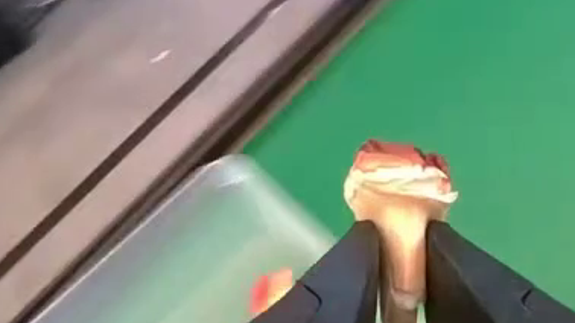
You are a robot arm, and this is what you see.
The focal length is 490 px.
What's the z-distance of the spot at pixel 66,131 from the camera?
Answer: 2135 mm.
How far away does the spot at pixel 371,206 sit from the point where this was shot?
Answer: 109 mm.
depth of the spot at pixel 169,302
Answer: 330 mm.
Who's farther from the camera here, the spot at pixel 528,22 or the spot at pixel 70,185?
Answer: The spot at pixel 70,185.
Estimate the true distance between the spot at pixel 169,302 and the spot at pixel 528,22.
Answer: 332 mm.
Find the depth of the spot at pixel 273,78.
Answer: 415 mm.
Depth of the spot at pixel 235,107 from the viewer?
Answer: 407 mm.
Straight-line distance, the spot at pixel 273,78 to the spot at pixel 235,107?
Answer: 40 mm.
